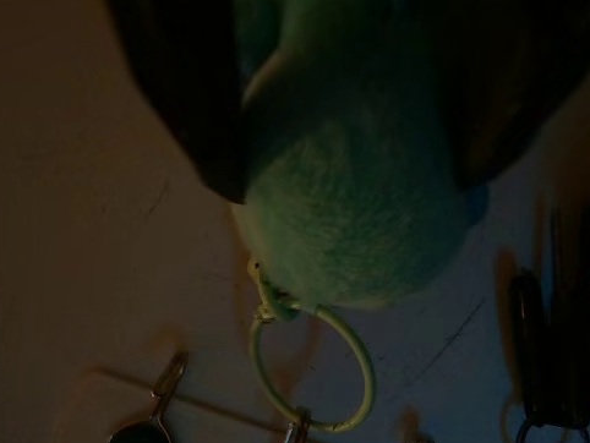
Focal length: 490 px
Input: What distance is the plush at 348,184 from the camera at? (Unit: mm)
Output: About 84mm
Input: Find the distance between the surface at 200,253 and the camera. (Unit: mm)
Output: About 173mm
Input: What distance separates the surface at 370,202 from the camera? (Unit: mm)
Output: About 85mm
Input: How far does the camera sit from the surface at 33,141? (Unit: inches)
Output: About 6.8in
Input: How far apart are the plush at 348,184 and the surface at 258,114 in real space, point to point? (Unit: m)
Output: About 0.020m
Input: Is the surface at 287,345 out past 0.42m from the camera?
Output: No
